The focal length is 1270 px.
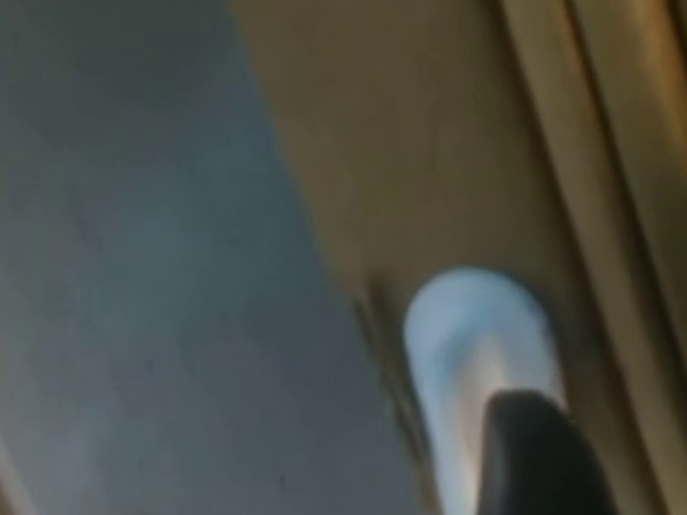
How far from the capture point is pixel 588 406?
0.13 m

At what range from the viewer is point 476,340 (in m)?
0.13

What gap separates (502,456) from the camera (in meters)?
0.11

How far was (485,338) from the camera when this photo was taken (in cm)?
12.6

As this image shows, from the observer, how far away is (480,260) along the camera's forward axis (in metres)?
0.13

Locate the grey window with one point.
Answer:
(36, 241)

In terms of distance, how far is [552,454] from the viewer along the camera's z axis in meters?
0.10
